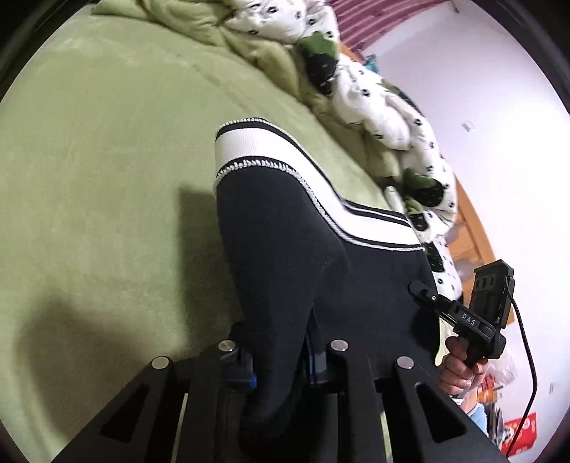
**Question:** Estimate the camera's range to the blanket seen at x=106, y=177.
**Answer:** 0.117 m or so.

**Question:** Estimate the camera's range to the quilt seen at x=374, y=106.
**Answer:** 0.465 m or so.

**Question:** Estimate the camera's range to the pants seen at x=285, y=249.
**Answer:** 0.114 m or so.

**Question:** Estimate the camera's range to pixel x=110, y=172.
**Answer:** 0.121 m or so.

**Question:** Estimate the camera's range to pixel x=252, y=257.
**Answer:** 0.106 m or so.

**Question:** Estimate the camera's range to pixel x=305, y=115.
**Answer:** 0.489 m or so.

